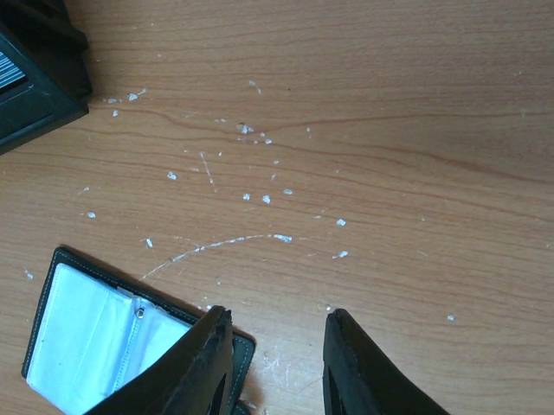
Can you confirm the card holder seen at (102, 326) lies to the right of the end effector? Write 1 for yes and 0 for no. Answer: 0
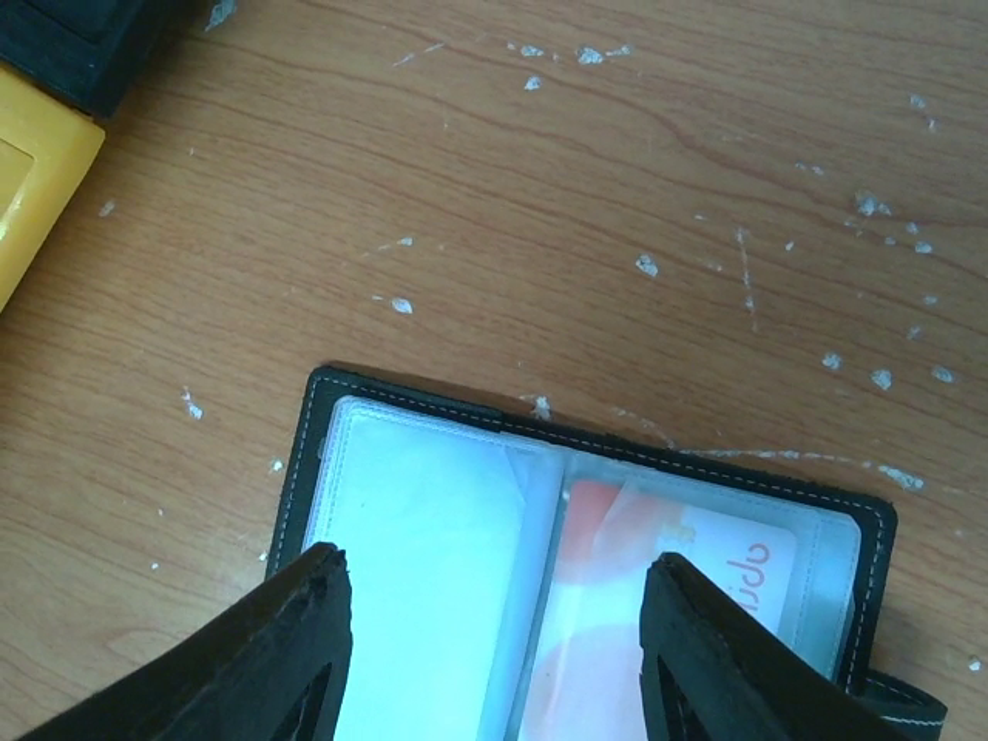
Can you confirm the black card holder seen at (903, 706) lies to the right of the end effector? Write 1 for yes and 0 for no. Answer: 1
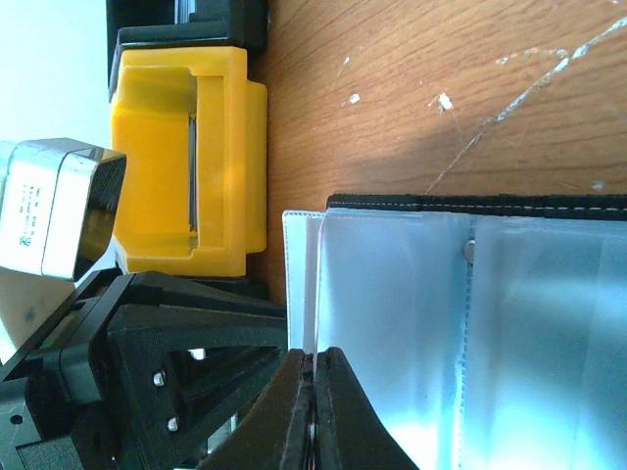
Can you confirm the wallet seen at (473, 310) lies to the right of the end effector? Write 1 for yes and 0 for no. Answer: 1
